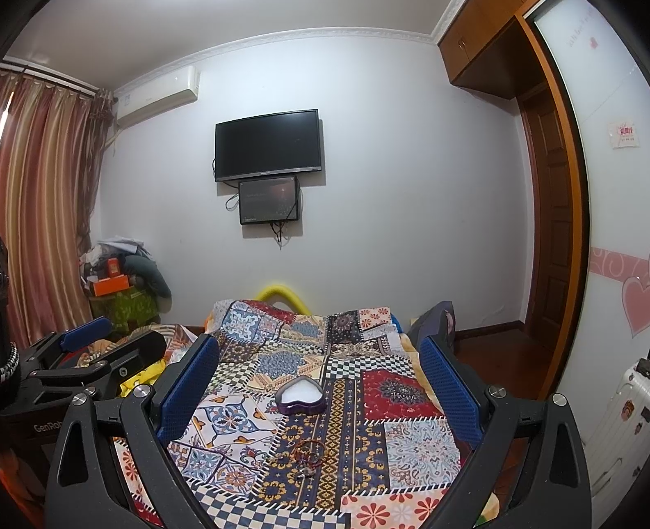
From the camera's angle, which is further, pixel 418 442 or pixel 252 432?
pixel 252 432

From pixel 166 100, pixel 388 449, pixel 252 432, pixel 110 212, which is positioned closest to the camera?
pixel 388 449

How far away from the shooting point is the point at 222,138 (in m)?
1.497

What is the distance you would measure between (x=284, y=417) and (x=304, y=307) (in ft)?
4.292

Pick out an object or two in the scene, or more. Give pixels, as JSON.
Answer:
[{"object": "white suitcase", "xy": [616, 424]}]

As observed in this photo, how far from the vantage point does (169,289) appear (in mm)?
1740

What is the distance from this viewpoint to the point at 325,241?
5.505ft

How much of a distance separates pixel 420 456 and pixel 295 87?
202.0 cm

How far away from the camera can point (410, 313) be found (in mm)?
1749

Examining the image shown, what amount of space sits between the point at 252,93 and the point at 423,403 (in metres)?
2.022

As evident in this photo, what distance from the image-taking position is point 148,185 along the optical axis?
5.318 feet

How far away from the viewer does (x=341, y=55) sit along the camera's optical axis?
4.745ft

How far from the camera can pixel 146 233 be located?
1677 mm

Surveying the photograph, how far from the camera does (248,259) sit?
67.22 inches

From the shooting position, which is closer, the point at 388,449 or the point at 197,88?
the point at 388,449

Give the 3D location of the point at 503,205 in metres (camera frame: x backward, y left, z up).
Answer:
(-1.597, -1.414, 0.464)

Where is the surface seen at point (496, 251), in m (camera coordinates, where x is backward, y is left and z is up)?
(-1.658, -1.348, 0.109)

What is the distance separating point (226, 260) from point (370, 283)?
1.030 metres
